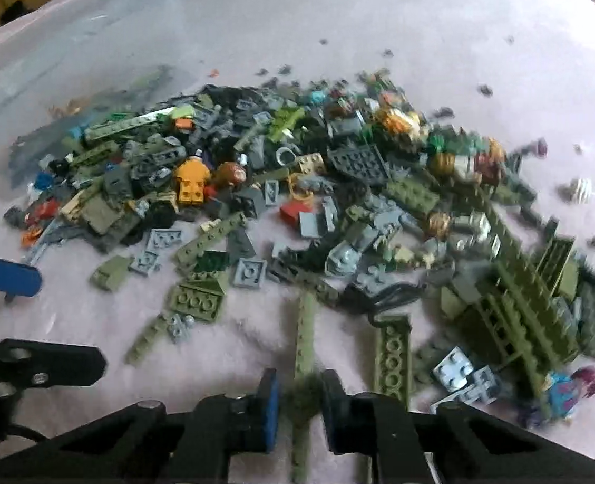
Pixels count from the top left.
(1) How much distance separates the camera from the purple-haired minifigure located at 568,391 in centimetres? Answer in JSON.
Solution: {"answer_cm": 14.0}
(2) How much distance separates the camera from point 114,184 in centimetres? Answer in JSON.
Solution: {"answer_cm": 27.9}
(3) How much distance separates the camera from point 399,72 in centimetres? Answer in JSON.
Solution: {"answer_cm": 39.0}
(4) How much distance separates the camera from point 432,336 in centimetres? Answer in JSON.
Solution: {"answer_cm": 18.8}
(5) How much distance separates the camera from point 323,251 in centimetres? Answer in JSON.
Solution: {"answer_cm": 22.1}
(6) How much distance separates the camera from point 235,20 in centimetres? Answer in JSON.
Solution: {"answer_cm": 60.8}
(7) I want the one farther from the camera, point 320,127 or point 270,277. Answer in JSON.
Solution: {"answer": "point 320,127"}
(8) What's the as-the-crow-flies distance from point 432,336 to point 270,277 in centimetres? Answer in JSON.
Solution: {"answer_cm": 9.8}
